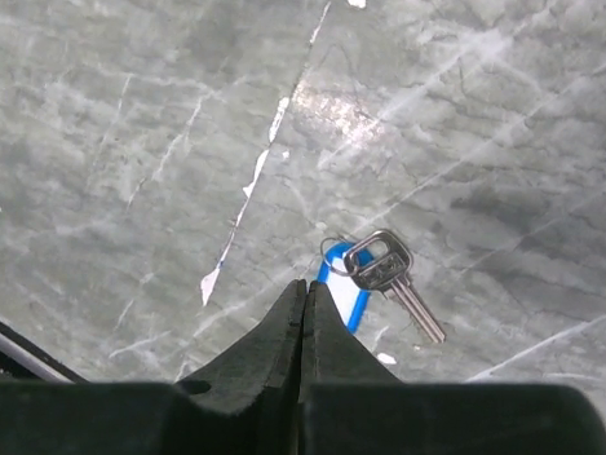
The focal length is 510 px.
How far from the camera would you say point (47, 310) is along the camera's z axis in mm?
294

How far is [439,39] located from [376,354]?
0.130 metres

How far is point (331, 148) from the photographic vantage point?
19.0 cm

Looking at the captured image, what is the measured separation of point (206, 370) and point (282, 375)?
0.014m

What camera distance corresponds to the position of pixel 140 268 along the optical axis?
0.252 meters

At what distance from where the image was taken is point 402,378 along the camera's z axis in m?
0.218

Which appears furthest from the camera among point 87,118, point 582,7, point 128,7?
point 87,118

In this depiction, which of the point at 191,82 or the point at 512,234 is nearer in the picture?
the point at 512,234

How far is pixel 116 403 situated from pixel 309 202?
0.171 meters

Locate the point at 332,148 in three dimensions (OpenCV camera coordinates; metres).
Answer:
(0.011, -0.030, 0.190)

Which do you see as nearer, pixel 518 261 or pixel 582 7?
pixel 582 7

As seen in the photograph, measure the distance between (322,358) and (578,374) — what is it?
14.6 cm

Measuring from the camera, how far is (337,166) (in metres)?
0.192

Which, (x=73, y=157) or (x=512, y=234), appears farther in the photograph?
(x=73, y=157)

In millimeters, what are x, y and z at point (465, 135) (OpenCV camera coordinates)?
(55, -31, 170)

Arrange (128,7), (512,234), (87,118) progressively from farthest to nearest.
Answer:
(87,118)
(128,7)
(512,234)

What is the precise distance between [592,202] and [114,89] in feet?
0.622

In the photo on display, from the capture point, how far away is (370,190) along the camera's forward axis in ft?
0.626

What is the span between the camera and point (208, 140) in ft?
0.686

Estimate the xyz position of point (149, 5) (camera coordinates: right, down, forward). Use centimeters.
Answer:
(-5.9, -8.5, 19.6)

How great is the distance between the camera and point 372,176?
7.42 inches

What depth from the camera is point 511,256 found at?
0.591 feet

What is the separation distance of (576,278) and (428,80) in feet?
0.284
